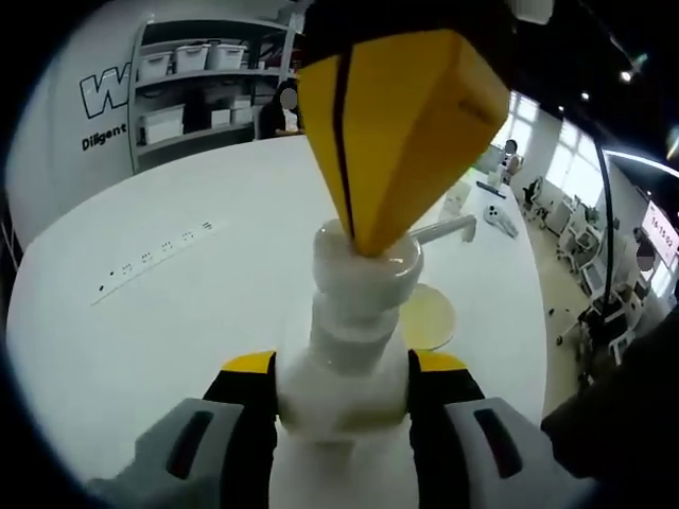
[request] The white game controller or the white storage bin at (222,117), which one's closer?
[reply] It looks like the white game controller is nearer.
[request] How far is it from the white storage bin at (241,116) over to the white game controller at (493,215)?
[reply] 102.3 inches
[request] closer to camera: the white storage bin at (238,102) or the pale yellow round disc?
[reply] That's the pale yellow round disc.
